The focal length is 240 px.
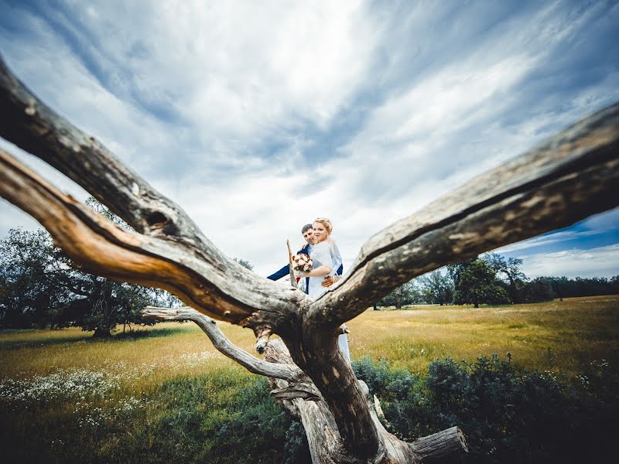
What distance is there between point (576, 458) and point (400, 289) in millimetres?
67400

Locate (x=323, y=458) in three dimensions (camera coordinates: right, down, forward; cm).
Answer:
(19, 343, 356)

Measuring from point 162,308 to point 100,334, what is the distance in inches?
1013

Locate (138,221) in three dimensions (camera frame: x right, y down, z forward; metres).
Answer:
(-1.15, -0.07, 1.54)

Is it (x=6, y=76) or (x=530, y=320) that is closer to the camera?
(x=6, y=76)

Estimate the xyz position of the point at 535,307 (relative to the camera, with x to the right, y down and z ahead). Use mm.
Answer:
(27146, 9164, 29272)

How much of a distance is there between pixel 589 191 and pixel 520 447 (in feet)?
17.9

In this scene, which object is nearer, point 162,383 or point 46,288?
point 162,383

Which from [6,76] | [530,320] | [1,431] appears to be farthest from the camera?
[530,320]

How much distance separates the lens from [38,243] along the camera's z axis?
71.6 ft

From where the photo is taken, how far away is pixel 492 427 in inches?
188

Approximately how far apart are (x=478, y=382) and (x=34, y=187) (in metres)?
8.17

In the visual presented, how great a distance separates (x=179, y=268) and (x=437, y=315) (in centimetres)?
3226

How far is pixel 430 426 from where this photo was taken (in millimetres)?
5425

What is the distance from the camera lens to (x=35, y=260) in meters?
20.9

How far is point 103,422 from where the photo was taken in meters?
6.21

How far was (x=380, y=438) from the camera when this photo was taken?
355cm

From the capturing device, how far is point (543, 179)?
3.48 ft

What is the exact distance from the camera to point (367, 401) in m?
3.07

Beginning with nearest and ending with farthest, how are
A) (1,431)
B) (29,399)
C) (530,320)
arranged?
(1,431)
(29,399)
(530,320)

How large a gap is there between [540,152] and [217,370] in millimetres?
12534

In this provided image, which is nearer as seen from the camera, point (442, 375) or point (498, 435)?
point (498, 435)

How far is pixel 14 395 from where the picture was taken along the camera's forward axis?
790cm
